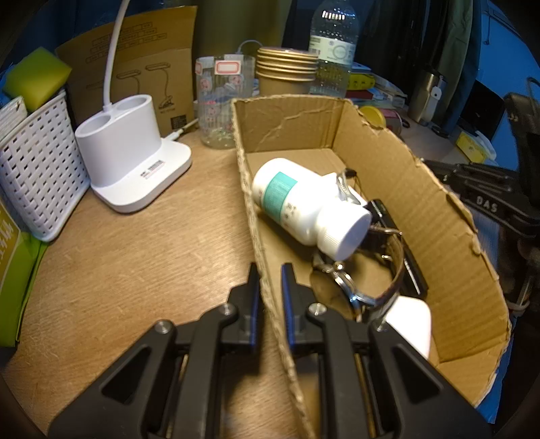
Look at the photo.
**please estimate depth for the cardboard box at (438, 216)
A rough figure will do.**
11 cm.

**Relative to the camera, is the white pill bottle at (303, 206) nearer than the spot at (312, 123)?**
Yes.

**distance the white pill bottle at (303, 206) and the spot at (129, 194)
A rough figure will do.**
15 cm.

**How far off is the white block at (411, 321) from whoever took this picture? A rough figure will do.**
9 cm.

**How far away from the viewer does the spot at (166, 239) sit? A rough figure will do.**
14 cm.

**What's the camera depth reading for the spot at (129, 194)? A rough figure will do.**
15 cm.

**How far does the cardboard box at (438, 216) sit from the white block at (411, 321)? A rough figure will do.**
7 cm.

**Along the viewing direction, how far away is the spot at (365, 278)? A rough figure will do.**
13 cm.

